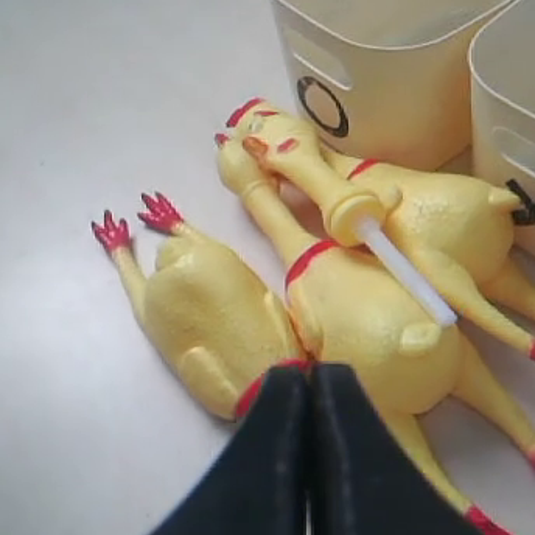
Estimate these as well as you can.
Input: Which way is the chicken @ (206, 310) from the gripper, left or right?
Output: My answer: left.
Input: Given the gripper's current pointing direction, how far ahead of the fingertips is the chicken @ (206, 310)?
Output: 33.1 cm or so.
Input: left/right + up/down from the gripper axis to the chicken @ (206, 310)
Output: Go 6.2 cm left and 15.1 cm down.
